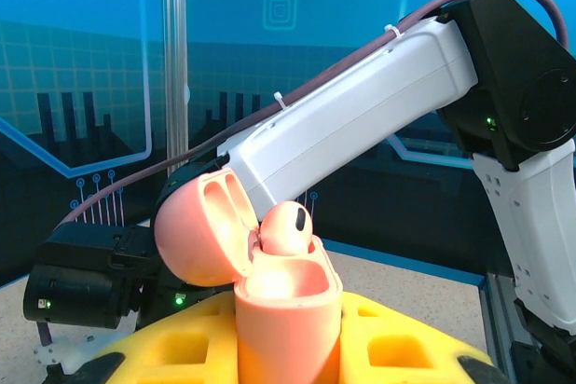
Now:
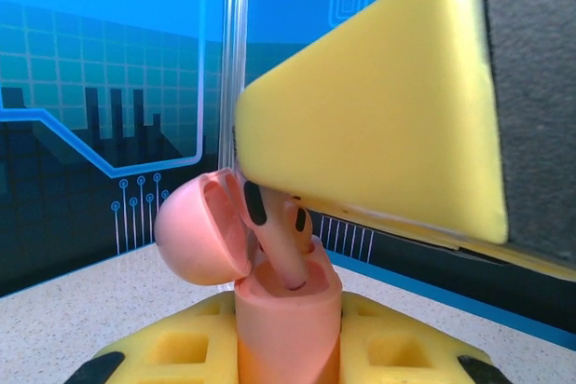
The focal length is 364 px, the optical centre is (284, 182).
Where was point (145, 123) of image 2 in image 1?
[97, 123]
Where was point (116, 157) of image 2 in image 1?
[71, 157]
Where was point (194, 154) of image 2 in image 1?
[144, 149]
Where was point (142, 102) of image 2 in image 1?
[92, 104]
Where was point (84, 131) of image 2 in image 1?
[39, 136]
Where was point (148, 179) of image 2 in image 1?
[103, 176]
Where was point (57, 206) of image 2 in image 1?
[19, 209]
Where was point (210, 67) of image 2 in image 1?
[153, 66]
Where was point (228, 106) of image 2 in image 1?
[173, 102]
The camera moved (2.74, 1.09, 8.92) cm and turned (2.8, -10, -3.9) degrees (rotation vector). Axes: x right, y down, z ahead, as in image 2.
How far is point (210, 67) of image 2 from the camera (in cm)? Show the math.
In image 1: (153, 66)
Lens distortion: small
Without the rotation = (153, 66) rotated by (-2.8, 10, 3.9) degrees = (229, 84)
Shift in x = 229 - 210 = 19 px
Pixels from centre = 229 - 284 = -55 px
Depth = (focal length * move right - pixels from centre * move ahead) / shift = (364 * 2.74 - (-55) * 8.92) / 19 = (997.36 - (-490.6)) / 19 = 1487.96 / 19 = 78.3 cm
